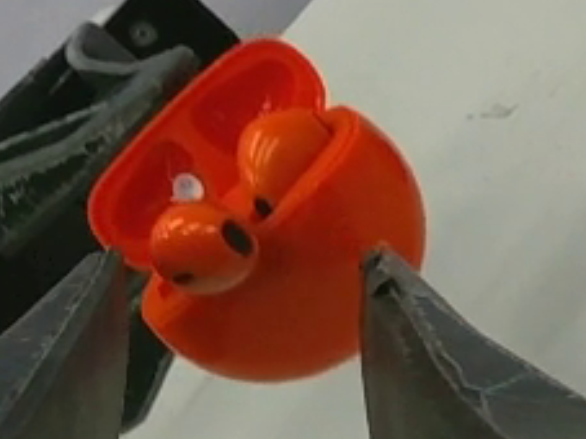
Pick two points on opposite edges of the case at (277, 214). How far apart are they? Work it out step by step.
Real span: about 4.7 cm
Endpoints: (156, 336), (371, 121)
Apparent span = sqrt((371 - 156)^2 + (336 - 121)^2) = 304 px
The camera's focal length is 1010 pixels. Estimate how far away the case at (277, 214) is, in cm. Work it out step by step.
Distance = focal length * real span / apparent span = 1010 * 4.7 / 304 = 15.6 cm
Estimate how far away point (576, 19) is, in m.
0.49
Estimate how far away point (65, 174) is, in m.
0.18
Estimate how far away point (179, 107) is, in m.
0.17
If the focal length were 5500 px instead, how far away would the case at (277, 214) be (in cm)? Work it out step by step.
Distance = focal length * real span / apparent span = 5500 * 4.7 / 304 = 85.0 cm
